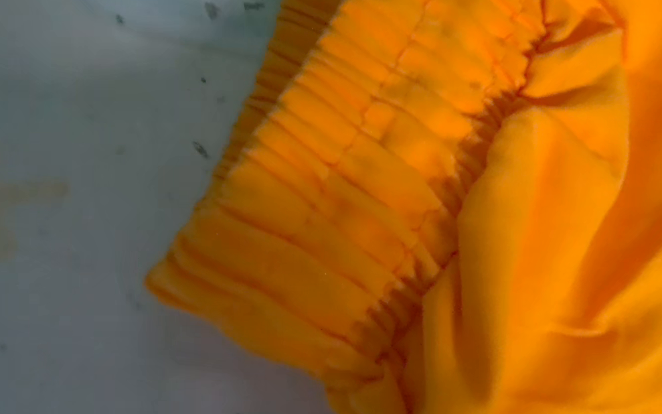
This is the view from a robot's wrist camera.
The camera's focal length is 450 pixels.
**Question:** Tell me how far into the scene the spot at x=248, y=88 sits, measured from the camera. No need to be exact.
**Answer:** around 11 cm

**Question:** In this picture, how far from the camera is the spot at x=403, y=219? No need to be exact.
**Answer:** around 10 cm

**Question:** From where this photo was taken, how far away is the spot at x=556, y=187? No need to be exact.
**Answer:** around 10 cm

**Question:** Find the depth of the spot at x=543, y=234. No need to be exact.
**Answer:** around 10 cm

